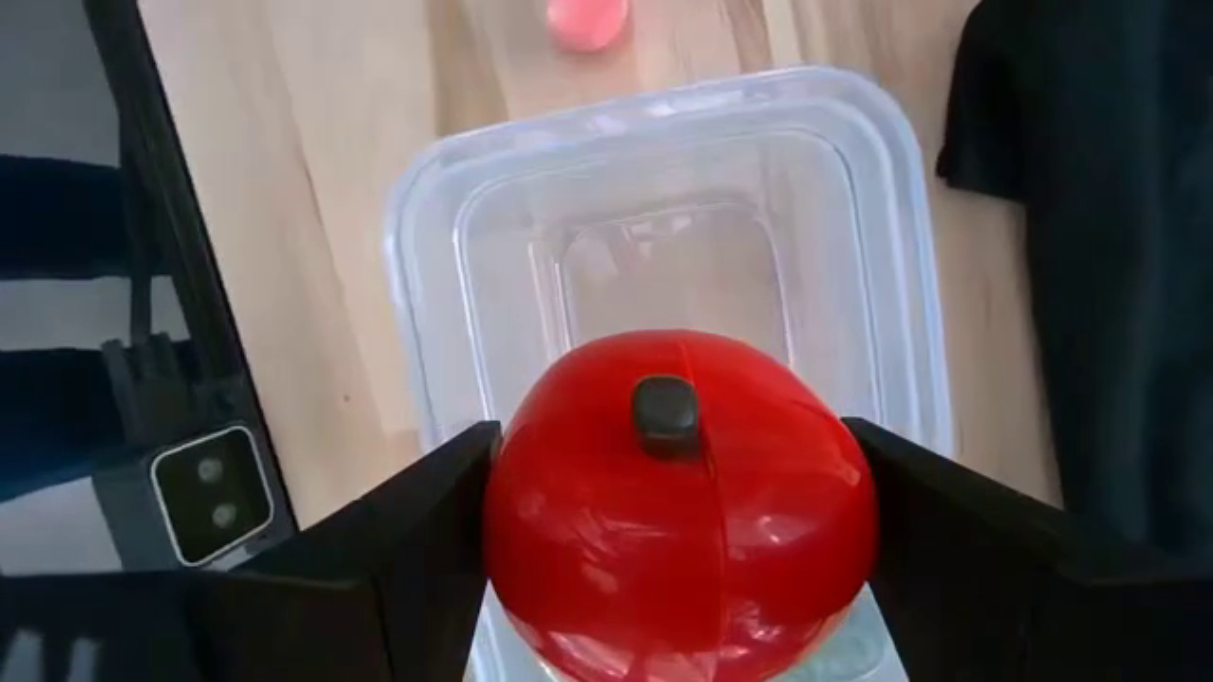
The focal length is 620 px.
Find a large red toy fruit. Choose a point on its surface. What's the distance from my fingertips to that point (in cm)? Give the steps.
Where the fingertips would meet: at (677, 448), depth ≈ 10.9 cm
Large red toy fruit: at (679, 508), depth ≈ 7.5 cm
Ahead = object depth - fingertip depth = 7.5 - 10.9 = -3.4 cm
Right of the fingertips ≈ -0.3 cm
Down from the fingertips ≈ 0.2 cm
Straight-line distance = √(ahead² + right² + down²) = √((-3.4)² + (-0.3)² + 0.2²) = 3.4 cm
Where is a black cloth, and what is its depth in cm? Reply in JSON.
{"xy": [1081, 107], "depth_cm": 17.2}
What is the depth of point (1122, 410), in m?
0.194
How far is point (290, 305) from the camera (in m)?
0.243
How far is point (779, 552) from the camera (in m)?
0.075
